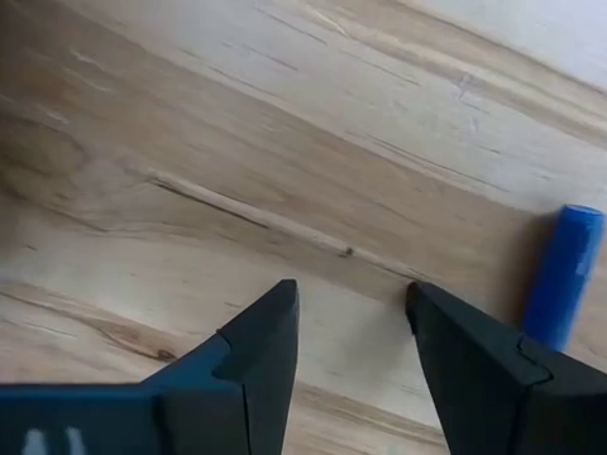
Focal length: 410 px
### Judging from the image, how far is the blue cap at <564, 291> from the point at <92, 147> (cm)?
It's about 11.4 cm.

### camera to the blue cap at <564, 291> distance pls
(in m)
Roughly 0.091 m.

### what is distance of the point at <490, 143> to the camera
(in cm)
Roughly 8.7 cm.

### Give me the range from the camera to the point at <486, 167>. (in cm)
Close to 8.8 cm.

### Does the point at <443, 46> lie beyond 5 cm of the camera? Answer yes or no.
yes

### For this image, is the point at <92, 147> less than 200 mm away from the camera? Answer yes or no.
yes

